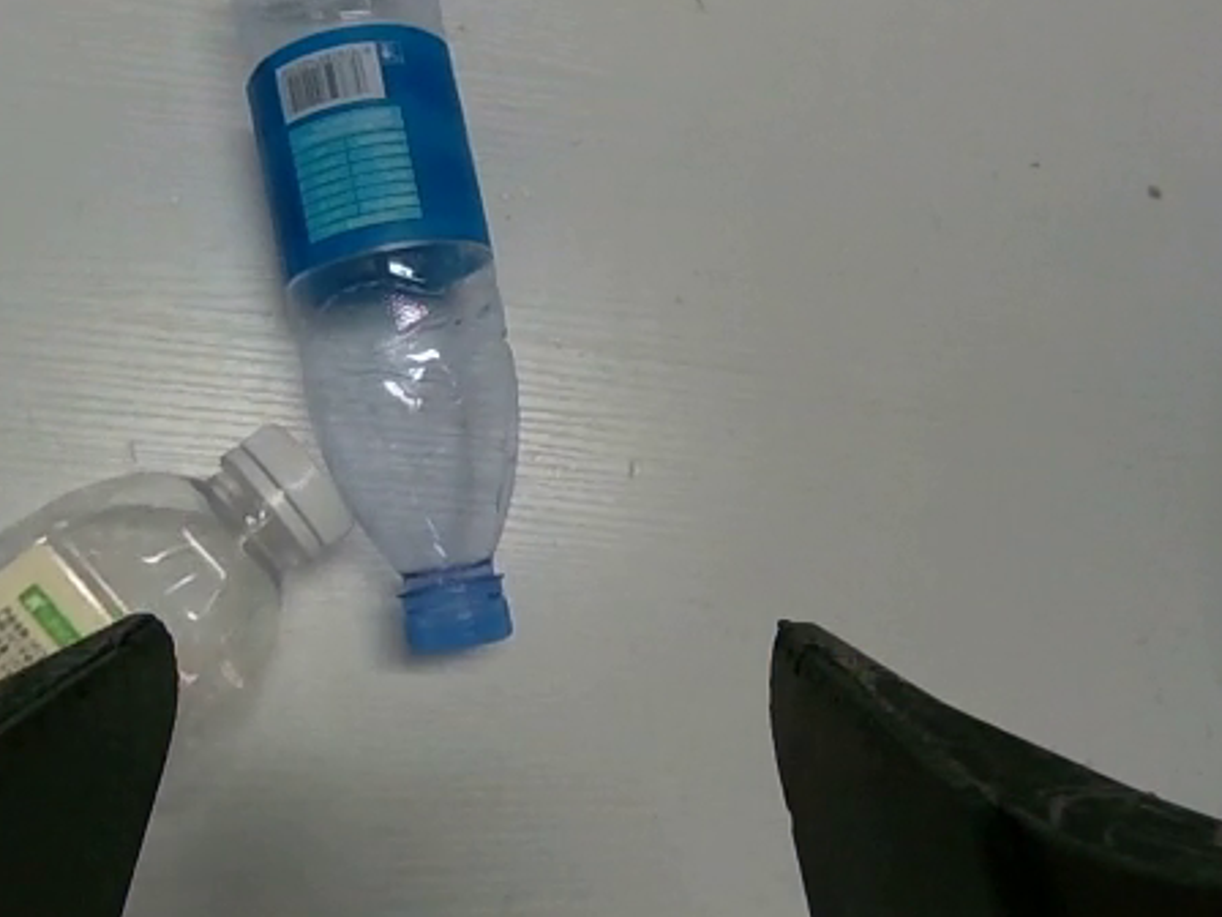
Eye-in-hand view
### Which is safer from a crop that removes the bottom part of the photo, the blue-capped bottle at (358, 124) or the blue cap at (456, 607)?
The blue-capped bottle

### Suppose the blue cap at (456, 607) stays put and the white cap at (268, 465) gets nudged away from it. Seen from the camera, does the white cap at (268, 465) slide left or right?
Left

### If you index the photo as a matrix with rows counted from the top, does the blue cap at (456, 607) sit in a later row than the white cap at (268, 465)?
Yes

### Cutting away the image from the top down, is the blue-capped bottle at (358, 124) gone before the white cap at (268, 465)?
Yes

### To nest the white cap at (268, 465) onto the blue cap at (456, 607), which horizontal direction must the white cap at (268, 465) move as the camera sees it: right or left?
Right

